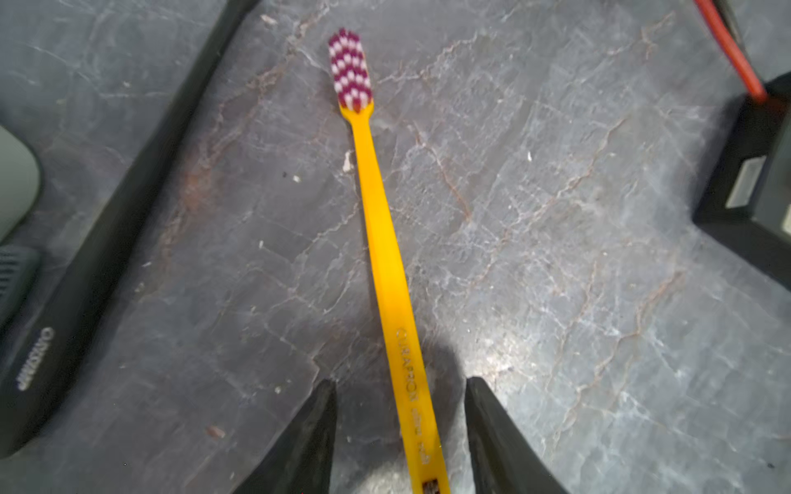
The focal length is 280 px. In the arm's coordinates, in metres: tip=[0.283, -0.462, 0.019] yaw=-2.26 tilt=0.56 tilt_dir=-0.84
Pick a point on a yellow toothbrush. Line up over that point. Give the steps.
Yellow toothbrush: at (385, 264)
Spot straight below the gripper: (399, 395)
Gap right in the picture ≈ -0.005 m
Gap up in the picture ≈ 0.042 m
Picture right, in the arm's axes = (cos(yaw), sin(yaw)) = (cos(-2.26), sin(-2.26)) = (-0.636, -0.772)
Picture up, in the arm's axes = (-sin(yaw), cos(yaw)) = (0.772, -0.636)
Move = gap right × picture right + gap up × picture up = -0.005 × (-0.636, -0.772) + 0.042 × (0.772, -0.636) = (0.036, -0.023) m
New position = tip + move = (0.283, -0.462) + (0.036, -0.023) = (0.319, -0.485) m
Length of the move = √(0.036² + (-0.023)²) = 0.043 m
Lined up to begin with (within 0.02 m)? 0.043 ≥ 0.02, so no
